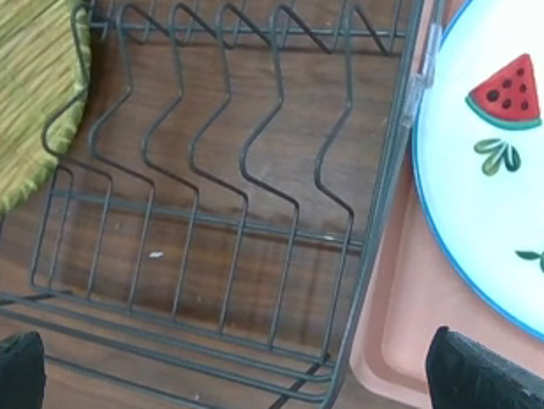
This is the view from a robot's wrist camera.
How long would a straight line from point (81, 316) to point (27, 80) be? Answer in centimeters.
The distance is about 14.6 centimeters.
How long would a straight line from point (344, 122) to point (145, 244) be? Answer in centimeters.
The distance is about 14.0 centimeters.
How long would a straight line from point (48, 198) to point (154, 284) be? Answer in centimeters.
The distance is about 9.9 centimeters.
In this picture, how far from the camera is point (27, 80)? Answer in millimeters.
The depth is 365 millimeters.
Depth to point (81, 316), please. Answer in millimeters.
About 421 millimeters.
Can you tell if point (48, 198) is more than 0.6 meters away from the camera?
No
